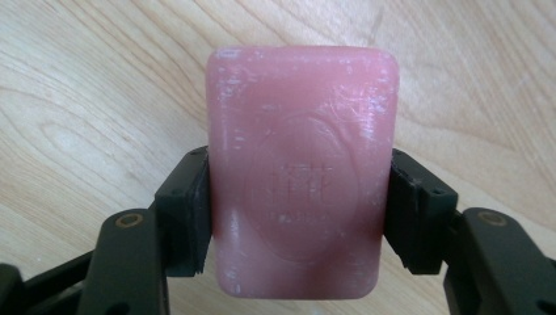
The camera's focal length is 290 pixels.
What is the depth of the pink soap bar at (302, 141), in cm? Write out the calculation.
True size ≈ 7.1 cm
Edges: (302, 47), (302, 298)
Size in pixels = 298 - 47 = 251 px
Distance = focal length × true size / size in pixels = 290 × 7.1 / 251 = 8.2 cm
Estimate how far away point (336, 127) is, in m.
0.074
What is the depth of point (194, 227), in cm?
7.1
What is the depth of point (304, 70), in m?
0.071
